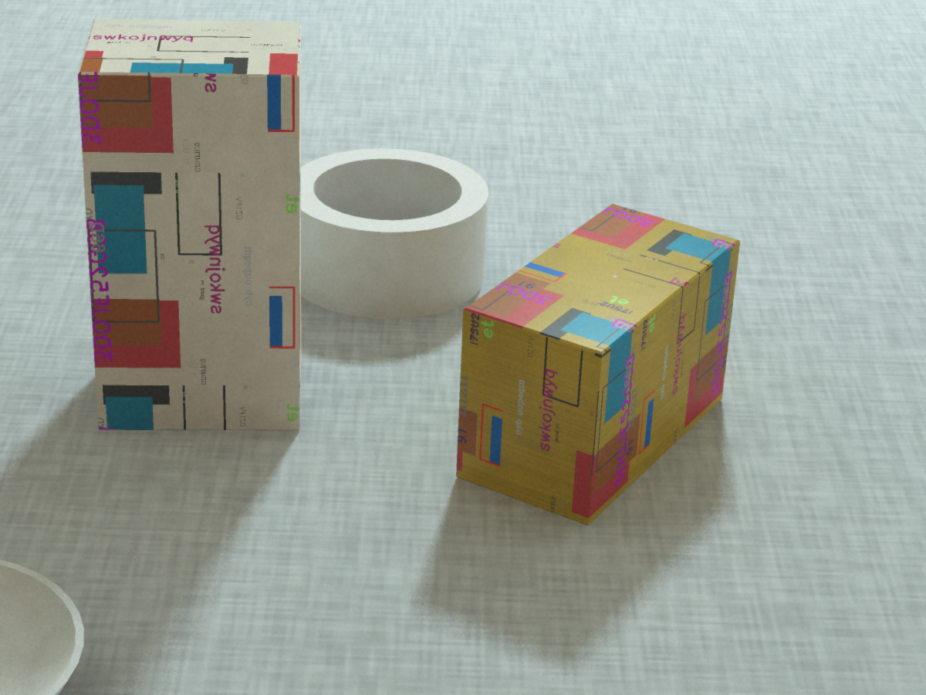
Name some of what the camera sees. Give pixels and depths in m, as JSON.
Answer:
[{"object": "box", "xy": [594, 361], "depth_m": 0.812}]

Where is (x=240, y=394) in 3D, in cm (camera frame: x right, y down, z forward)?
(-9.9, 2.1, 89.7)

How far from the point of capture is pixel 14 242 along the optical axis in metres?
1.065

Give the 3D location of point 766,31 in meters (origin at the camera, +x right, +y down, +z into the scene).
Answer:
(0.211, -0.220, 1.398)

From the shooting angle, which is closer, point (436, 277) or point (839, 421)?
point (839, 421)

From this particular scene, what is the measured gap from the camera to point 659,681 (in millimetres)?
759

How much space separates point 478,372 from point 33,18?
0.642 meters

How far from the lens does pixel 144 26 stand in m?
0.869

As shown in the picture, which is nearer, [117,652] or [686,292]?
[117,652]

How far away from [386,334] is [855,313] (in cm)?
24.2

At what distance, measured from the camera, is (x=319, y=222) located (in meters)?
0.991

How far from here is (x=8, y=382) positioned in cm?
93.6

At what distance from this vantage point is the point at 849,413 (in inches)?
37.01

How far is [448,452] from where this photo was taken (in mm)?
897

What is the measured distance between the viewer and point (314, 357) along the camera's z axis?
967 millimetres

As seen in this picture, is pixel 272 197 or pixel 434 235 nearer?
pixel 272 197

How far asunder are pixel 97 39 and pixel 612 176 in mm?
400

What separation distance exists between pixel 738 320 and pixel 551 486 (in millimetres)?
209
